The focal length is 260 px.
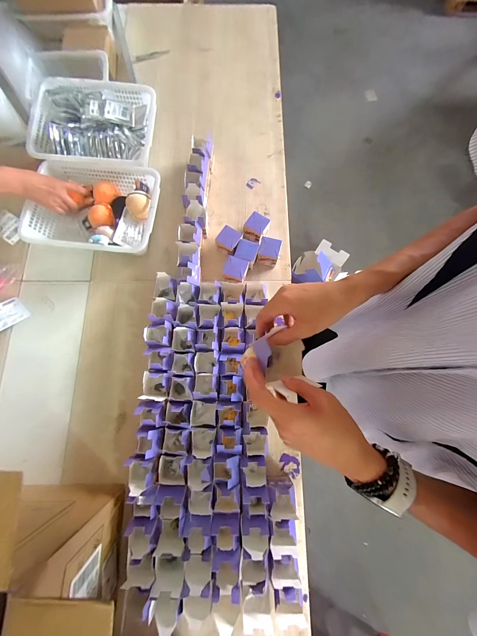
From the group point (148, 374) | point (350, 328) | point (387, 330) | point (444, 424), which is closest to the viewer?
point (444, 424)

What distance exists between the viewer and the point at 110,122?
0.782 metres

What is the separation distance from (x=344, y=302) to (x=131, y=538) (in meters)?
0.666

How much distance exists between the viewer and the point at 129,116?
79.8 cm

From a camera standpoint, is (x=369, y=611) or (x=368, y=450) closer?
(x=368, y=450)

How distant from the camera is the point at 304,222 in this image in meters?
1.790

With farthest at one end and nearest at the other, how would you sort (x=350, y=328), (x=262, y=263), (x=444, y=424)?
(x=262, y=263)
(x=350, y=328)
(x=444, y=424)

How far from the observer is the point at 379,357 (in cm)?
33.0

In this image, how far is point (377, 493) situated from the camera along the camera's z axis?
26.2 centimetres

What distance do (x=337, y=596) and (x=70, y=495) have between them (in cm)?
146.2

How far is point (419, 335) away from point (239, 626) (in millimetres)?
765

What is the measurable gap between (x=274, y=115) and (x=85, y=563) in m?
1.345

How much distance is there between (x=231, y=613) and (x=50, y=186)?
1.094 m

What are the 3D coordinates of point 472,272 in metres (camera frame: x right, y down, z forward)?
(0.241, -0.047, 0.264)

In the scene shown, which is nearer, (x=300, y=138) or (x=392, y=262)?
(x=392, y=262)

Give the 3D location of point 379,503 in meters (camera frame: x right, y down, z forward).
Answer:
(0.145, 0.191, 0.263)

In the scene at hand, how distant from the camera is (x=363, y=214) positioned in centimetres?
185.0

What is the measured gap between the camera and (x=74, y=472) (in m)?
0.666

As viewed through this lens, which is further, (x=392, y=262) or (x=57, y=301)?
(x=57, y=301)

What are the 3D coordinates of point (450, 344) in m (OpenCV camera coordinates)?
(0.212, 0.027, 0.255)

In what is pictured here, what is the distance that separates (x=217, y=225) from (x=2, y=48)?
86.5cm

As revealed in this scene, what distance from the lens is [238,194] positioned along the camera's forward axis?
0.846m

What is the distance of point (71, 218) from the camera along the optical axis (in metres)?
0.790
